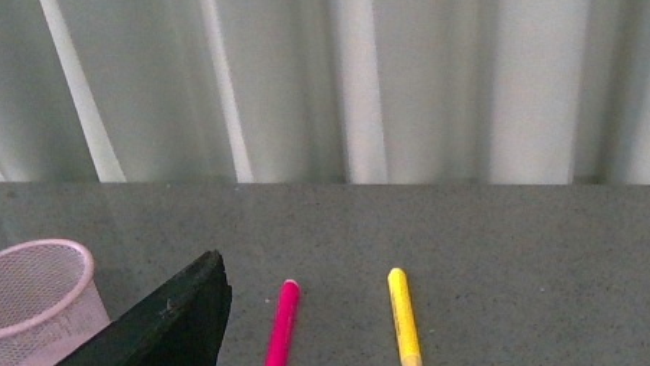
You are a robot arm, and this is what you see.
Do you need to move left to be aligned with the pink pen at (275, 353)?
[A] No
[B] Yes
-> [B] Yes
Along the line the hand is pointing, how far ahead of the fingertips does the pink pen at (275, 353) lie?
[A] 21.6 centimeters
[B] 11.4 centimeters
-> [A] 21.6 centimeters
